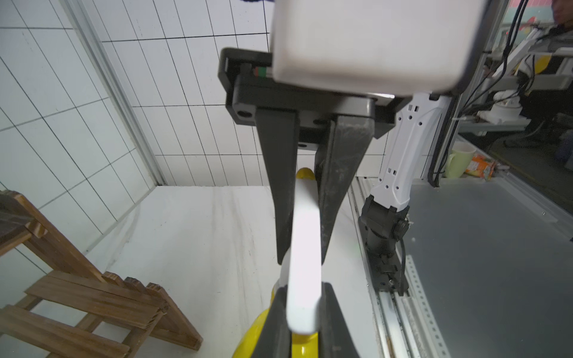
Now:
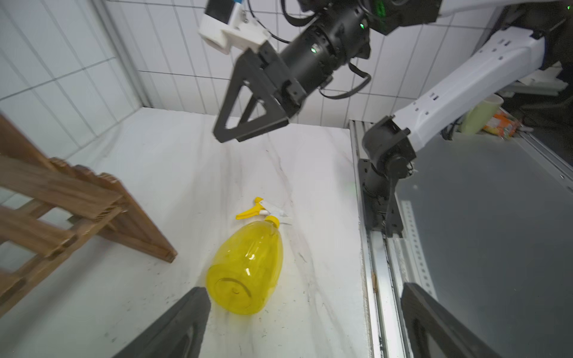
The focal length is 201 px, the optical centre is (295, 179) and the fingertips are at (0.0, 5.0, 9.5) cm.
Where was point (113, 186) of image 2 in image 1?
[158, 294]
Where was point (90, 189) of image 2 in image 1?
[136, 296]
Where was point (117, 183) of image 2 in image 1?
[161, 291]
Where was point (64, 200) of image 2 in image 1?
[116, 312]
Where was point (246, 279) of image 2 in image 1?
out of view
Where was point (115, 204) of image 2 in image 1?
[159, 310]
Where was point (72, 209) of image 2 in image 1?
[124, 321]
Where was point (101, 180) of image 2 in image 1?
[148, 290]
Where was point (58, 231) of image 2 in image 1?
[116, 345]
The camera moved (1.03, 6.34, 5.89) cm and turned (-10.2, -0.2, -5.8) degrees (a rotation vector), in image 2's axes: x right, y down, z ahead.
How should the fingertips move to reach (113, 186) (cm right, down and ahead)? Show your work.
In image 1: (158, 294)
Lens distortion: small, but non-square pixels can throw off triangulation
Depth by eye ≈ 21.2 cm
Right of the camera ≈ -19.3 cm
Down from the camera ≈ 0.6 cm
From the fingertips = (right, down, depth) − fingertips = (-19.3, 0.6, 21.2) − (0.0, 5.0, 9.5) = (-19.3, -4.4, 11.7) cm
Between the fingers? no
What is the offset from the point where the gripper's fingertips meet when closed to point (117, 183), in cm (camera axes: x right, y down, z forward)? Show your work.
In image 1: (161, 291)
Lens distortion: small, but non-square pixels can throw off triangulation
Depth by eye ≈ 21.3 cm
Right of the camera ≈ -19.0 cm
Down from the camera ≈ 0.3 cm
From the fingertips = (right, down, depth) − fingertips = (-19.0, 0.3, 21.3) − (0.0, 5.0, 9.5) = (-19.0, -4.7, 11.8) cm
Between the fingers? no
